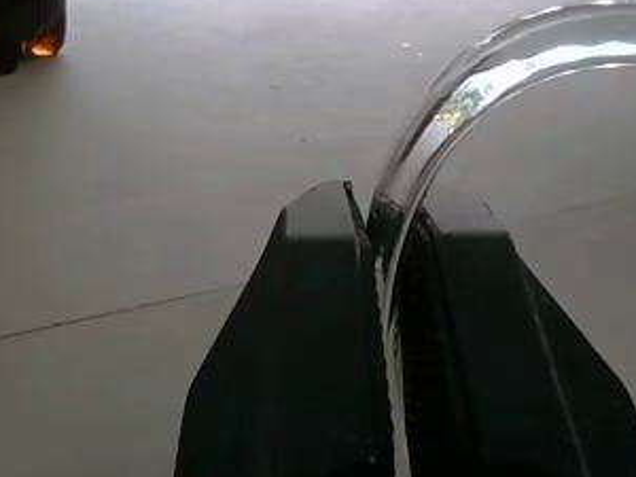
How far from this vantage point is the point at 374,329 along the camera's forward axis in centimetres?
7.0

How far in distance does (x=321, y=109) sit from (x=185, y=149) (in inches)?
2.11

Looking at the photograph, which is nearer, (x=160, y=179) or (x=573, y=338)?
(x=573, y=338)

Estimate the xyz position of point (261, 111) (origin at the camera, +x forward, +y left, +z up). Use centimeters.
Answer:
(29.1, 1.9, 4.5)

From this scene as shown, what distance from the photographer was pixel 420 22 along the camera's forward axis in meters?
0.368

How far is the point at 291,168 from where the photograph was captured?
10.03 inches

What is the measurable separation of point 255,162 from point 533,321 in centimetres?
19.4

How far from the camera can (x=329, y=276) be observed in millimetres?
74

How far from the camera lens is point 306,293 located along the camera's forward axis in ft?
0.238

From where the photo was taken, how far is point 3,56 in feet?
1.021

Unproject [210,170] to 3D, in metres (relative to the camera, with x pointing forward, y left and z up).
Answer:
(0.255, 0.032, 0.021)

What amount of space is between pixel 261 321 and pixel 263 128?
213 millimetres

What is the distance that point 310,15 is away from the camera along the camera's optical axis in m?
0.375

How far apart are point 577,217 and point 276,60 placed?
0.151 meters

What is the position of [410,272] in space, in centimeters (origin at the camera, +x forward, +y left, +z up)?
(8.1, -0.9, -0.3)

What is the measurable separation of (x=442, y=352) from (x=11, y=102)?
262 mm

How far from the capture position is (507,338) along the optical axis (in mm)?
69

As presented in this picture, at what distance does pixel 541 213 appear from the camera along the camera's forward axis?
0.753ft
